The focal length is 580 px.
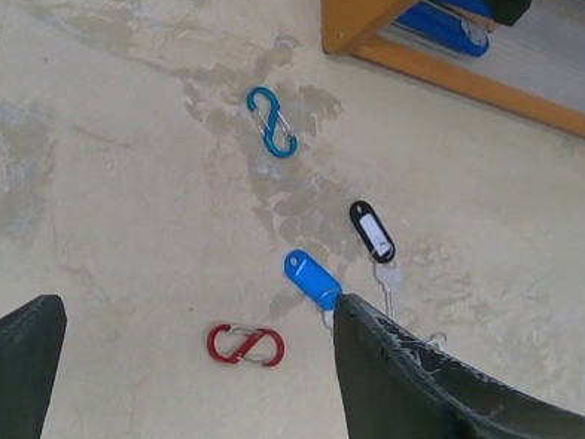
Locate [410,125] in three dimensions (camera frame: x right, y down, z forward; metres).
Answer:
(0.092, -0.075, 0.472)

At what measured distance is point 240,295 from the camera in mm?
354

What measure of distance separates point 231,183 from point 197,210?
32 mm

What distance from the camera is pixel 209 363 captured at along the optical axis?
13.10 inches

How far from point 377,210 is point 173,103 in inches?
6.60

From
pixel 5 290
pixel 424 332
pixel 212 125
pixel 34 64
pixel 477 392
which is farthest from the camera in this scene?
pixel 424 332

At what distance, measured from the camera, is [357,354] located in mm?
122

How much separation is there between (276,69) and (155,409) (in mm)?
242

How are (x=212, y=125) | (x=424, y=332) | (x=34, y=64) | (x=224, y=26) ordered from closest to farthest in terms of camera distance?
(x=34, y=64) < (x=212, y=125) < (x=224, y=26) < (x=424, y=332)

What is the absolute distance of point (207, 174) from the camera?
36.1 cm

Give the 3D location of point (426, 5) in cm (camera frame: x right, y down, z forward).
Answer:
(10.7, -17.3, 47.8)

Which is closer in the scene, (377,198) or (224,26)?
(224,26)

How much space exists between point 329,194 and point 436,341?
0.428ft

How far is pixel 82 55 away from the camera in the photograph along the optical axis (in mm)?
333

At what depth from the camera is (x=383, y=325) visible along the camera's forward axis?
12.3 centimetres

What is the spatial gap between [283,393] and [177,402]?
0.069 m

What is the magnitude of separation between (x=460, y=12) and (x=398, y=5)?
14.7 centimetres

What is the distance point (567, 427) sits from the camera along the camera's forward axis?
7.1 cm

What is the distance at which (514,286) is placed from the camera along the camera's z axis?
0.494m

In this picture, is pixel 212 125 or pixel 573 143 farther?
pixel 573 143

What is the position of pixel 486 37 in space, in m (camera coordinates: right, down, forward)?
(0.167, -0.158, 0.519)

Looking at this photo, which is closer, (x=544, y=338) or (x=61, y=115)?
(x=61, y=115)

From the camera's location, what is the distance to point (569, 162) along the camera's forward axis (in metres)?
0.579
